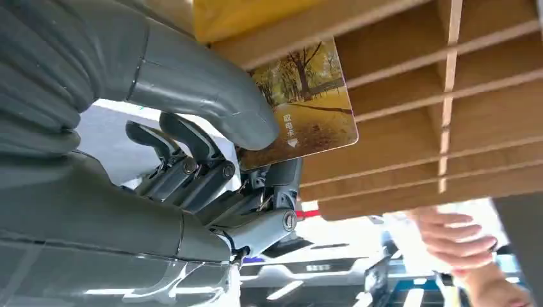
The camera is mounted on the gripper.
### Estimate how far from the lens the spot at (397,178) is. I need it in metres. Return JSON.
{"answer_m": 0.218}

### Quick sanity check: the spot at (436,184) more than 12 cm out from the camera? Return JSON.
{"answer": true}

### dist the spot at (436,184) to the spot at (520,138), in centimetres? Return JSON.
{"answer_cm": 6.9}

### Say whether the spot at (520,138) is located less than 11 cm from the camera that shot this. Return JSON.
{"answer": false}

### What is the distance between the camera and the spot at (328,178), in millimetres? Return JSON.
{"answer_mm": 216}

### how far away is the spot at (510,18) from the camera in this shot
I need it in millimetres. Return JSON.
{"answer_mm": 119}

